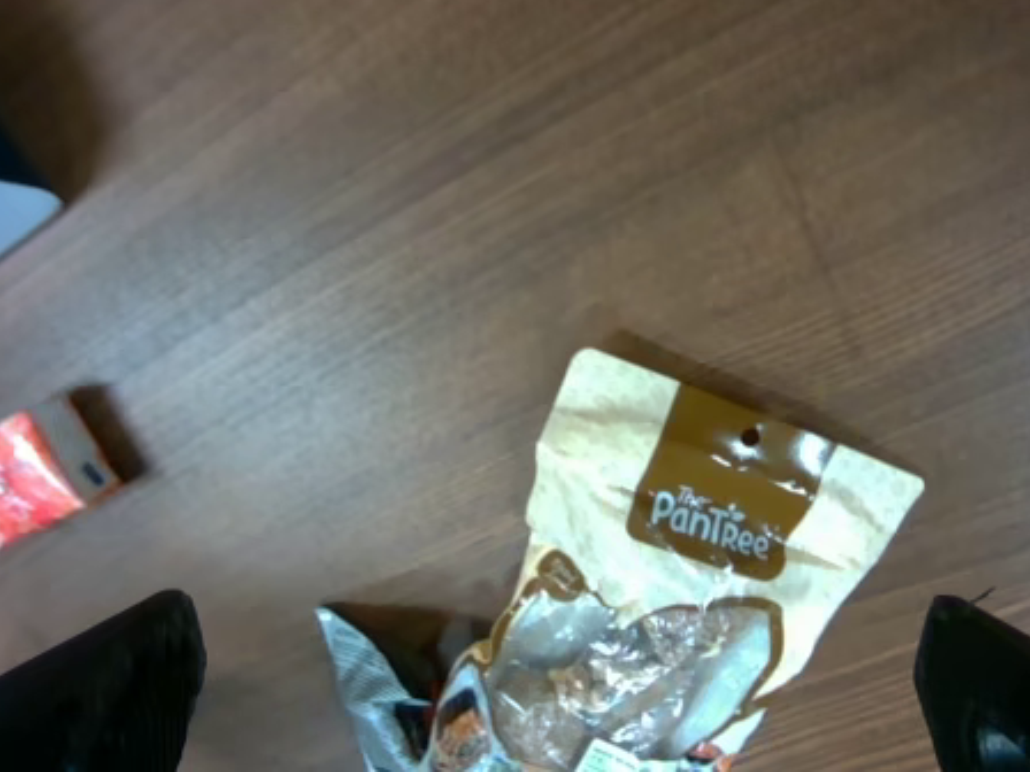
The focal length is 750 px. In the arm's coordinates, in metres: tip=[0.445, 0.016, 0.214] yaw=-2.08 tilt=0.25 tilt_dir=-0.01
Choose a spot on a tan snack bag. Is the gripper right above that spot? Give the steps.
Tan snack bag: at (716, 520)
Spot straight below the gripper: (625, 330)
Offset right in the image ≈ 0.038 m
Offset up in the image ≈ -0.072 m
Image right, in the arm's axes = (cos(yaw), sin(yaw)) = (cos(-2.08), sin(-2.08)) = (-0.487, -0.873)
Image up, in the arm's axes = (-sin(yaw), cos(yaw)) = (0.873, -0.487)
Move = offset right · image right + offset up · image up = 0.038 · (-0.487, -0.873) + (-0.072) · (0.873, -0.487) = (-0.081, 0.002) m
Goal = tip + move = (0.445, 0.016) + (-0.081, 0.002) = (0.364, 0.018) m
Length of the move = √((-0.081)² + 0.002²) = 0.081 m
Lined up (within 0.02 m)? 0.081 ≥ 0.02, so no
